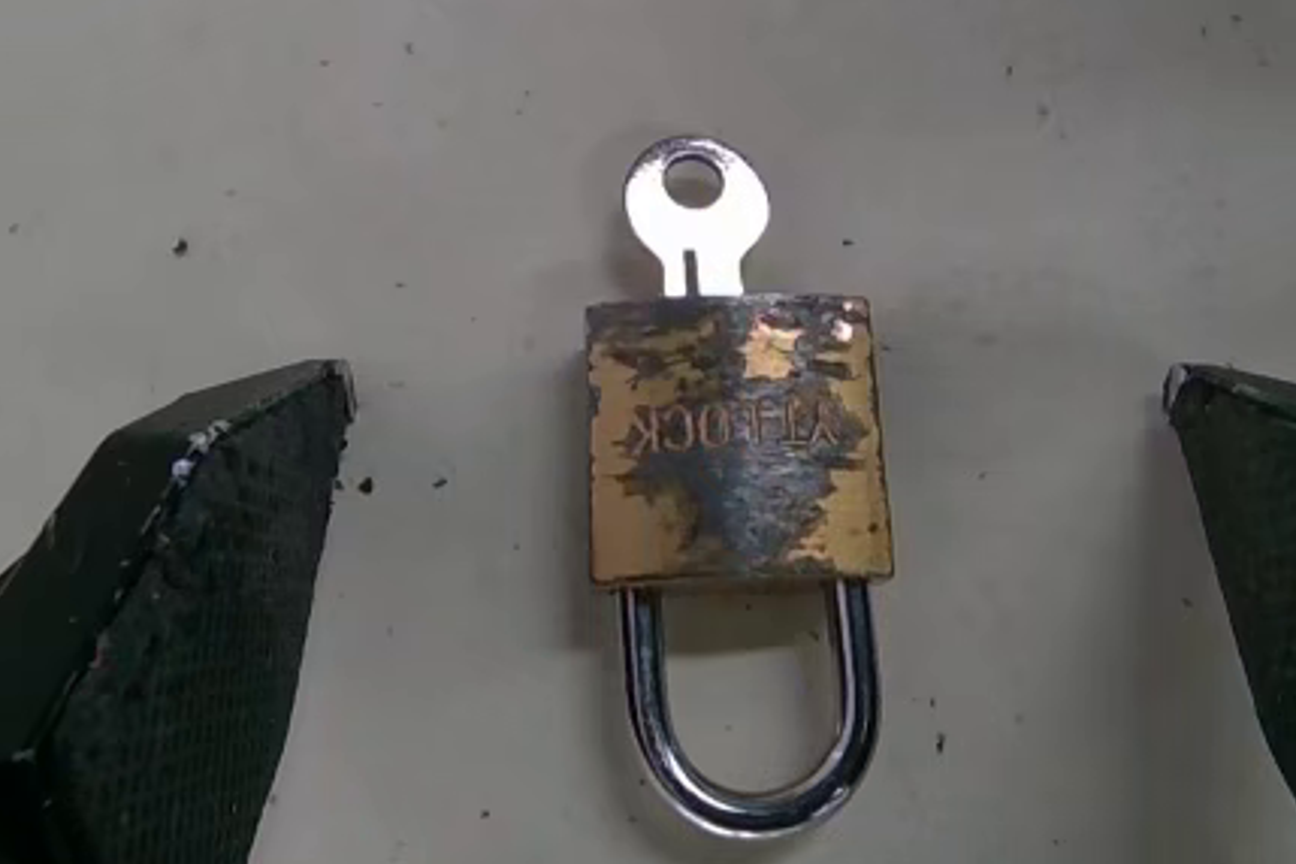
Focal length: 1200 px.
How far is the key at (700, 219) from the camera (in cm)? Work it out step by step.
Actual size: about 1.2 cm
Edges: (629, 219), (768, 219)
Size in pixels = 768 - 629 = 139 px
Distance = focal length * actual size / size in pixels = 1200 * 1.2 / 139 = 10.4 cm
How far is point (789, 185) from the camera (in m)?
0.113
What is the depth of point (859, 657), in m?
0.093
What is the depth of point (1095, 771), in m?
0.094
